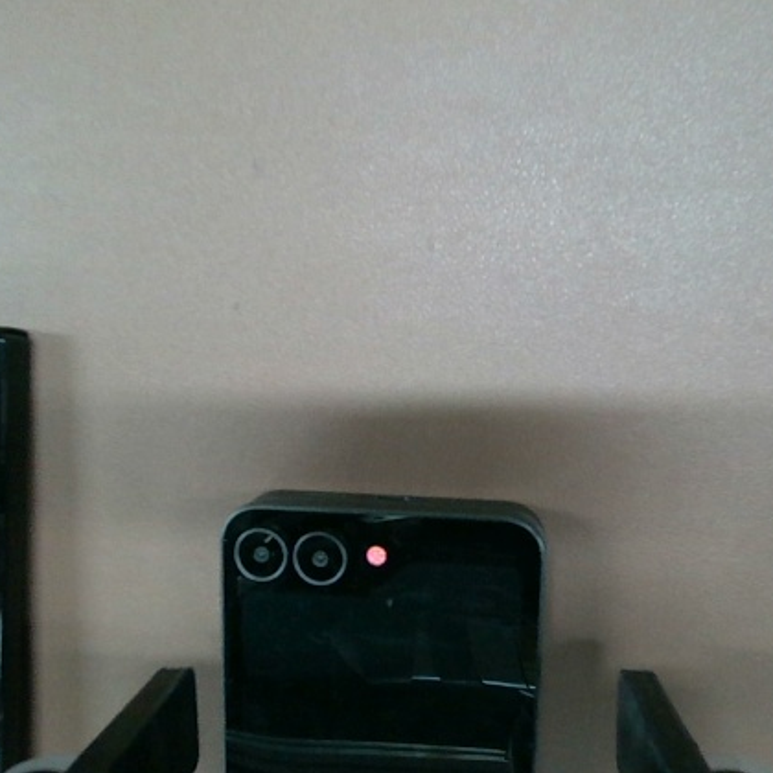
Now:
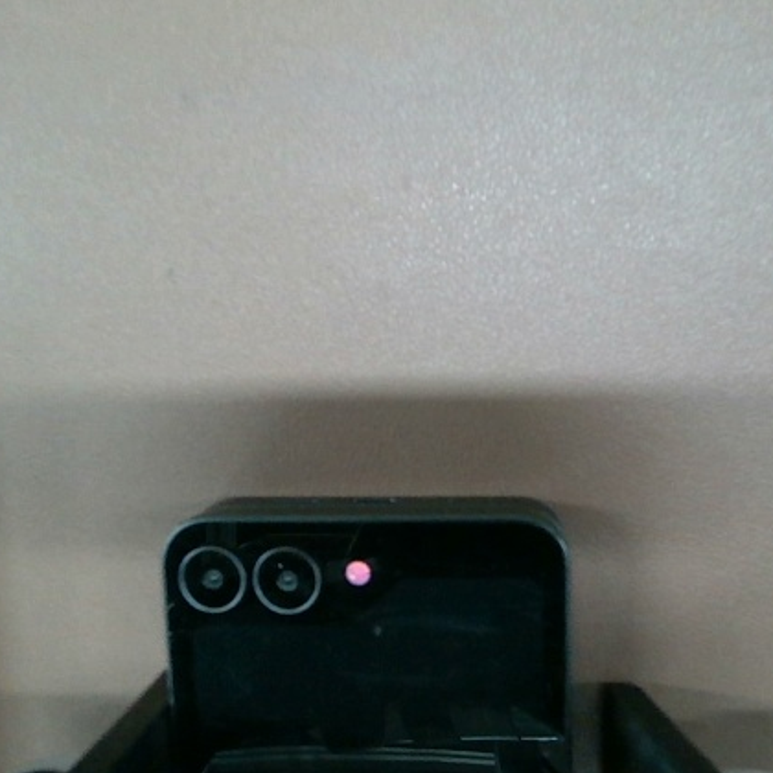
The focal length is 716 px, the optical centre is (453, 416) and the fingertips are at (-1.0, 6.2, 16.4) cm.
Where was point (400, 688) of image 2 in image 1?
[406, 649]
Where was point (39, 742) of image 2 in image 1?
[111, 684]
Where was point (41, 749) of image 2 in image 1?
[112, 691]
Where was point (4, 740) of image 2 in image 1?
[83, 682]
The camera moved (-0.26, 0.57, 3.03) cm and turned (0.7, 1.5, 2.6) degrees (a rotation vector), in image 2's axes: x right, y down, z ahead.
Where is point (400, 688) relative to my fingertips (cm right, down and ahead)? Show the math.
In image 1: (406, 649)
Lens distortion: small
Corrected for the turn = (406, 649) rotated by (-0.7, -1.5, -2.6) degrees = (398, 661)
Shift in y = 661 − 688 = -27 px
Pixels from centre = 661 − 416 = 245 px
Depth = (focal length × move down − pixels from centre × move ahead) / shift = (716 × 0.57 − 245 × 3.03) / (-27) = (408.12 − 742.35) / (-27) = -334.23 / (-27) = 12.4 cm
Right of the camera = (x − centre x) × depth / focal length = (400 − 453) × 12.4 / 716 = -0.9 cm
Down from the camera = (y − centre y) × depth / focal length = (688 − 416) × 12.4 / 716 = 4.7 cm
From the fingertips = (right, down, depth) − fingertips = (-0.9, 4.7, 12.4) − (-1.0, 6.2, 16.4) = (0.1, -1.5, -4.0) cm
Would the fingertips close on that exact spot? no
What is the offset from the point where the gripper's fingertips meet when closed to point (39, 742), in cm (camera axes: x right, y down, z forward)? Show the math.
In image 1: (111, 684)
Lens distortion: small
Corrected for the turn = (111, 684) rotated by (-0.7, -1.5, -2.6) degrees = (99, 714)
Shift in x = 99 − 39 = 60 px
Pixels from centre = 99 − 453 = -354 px
Depth = (focal length × move right − pixels from centre × move ahead) / shift = (716 × (-0.26) − (-354) × 3.03) / 60 = (-186.16 − (-1072.62)) / 60 = 886.46 / 60 = 14.8 cm
Right of the camera = (x − centre x) × depth / focal length = (39 − 453) × 14.8 / 716 = -8.6 cm
Down from the camera = (y − centre y) × depth / focal length = (742 − 416) × 14.8 / 716 = 6.7 cm
From the fingertips = (right, down, depth) − fingertips = (-8.6, 6.7, 14.8) − (-1.0, 6.2, 16.4) = (-7.6, 0.5, -1.6) cm
Would the fingertips close on that exact spot? no
